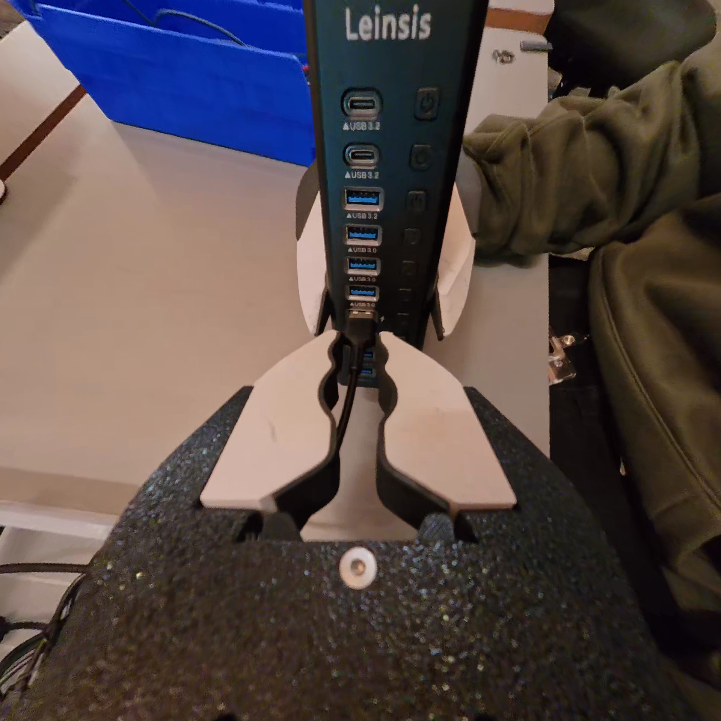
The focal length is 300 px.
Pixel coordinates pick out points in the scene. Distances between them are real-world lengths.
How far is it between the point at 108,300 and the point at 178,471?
29.4 cm

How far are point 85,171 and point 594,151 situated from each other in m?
0.51

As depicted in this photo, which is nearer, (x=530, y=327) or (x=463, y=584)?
(x=463, y=584)

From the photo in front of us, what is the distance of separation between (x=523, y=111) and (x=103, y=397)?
22.27 inches

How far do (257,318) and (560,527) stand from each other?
263 millimetres

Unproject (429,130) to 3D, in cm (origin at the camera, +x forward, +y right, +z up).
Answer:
(9.8, 2.2, 7.4)

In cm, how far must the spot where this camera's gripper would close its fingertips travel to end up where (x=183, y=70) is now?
33.5

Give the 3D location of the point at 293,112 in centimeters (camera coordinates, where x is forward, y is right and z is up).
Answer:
(28.9, -6.4, 23.7)

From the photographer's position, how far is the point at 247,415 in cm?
8.3

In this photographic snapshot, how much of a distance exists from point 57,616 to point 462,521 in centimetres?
26.0

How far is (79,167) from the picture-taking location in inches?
13.32

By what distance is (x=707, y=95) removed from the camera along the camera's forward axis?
0.23 m

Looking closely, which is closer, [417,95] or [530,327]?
[417,95]

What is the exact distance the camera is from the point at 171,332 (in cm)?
26.7

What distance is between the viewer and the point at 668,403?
0.21 m

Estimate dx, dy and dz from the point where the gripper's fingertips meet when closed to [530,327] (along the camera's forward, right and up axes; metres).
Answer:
(0.133, 0.155, 0.019)

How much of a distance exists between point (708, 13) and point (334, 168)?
155.9cm

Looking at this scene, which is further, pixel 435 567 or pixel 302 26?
pixel 302 26

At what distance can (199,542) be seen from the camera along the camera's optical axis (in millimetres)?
56

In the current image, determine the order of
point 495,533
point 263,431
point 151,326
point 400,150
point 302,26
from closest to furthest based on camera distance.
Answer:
point 495,533, point 263,431, point 400,150, point 151,326, point 302,26

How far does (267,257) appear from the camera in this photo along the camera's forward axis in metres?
0.30

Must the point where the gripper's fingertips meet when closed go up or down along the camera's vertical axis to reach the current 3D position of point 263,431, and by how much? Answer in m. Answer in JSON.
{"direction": "down", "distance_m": 0.029}

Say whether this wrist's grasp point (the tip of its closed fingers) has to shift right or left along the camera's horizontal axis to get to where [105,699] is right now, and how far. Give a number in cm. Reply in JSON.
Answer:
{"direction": "left", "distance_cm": 3.1}

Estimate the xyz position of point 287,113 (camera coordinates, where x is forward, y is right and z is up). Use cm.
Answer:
(29.2, -7.1, 23.8)

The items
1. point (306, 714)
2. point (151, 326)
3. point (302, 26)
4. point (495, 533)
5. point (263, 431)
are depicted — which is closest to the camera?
point (306, 714)

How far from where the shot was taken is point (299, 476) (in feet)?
0.22

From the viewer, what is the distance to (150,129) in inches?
14.22
